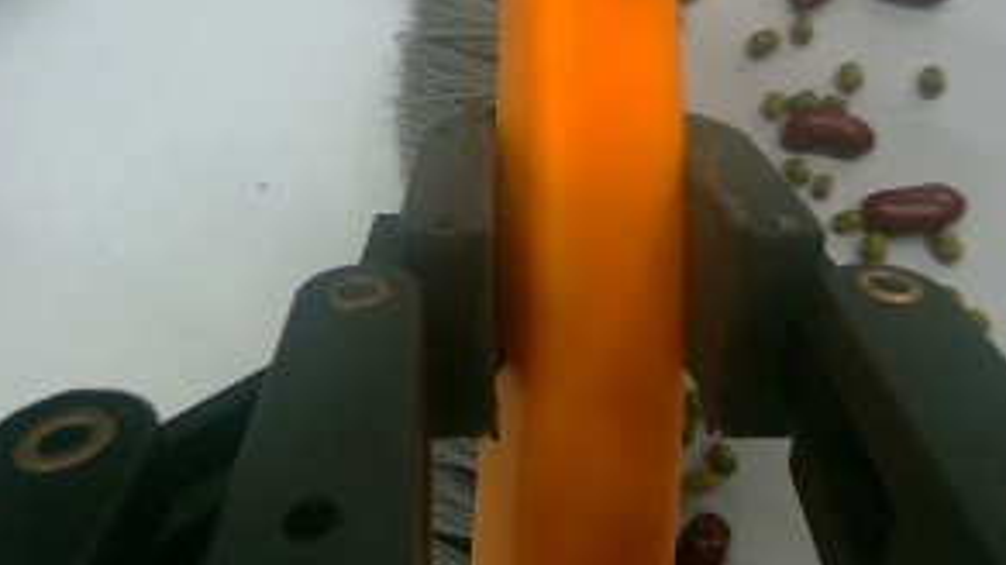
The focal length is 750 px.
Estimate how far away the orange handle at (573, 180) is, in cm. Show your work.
Physical size ≈ 2.1 cm
Edges: (502, 177), (681, 187)
Size in the image = sqrt((681 - 502)^2 + (187 - 177)^2) = 179 px
Distance = focal length * physical size / size in the image = 750 * 2.1 / 179 = 8.8 cm
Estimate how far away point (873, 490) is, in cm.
6.4
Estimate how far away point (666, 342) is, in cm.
8.7
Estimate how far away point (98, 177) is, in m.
0.177
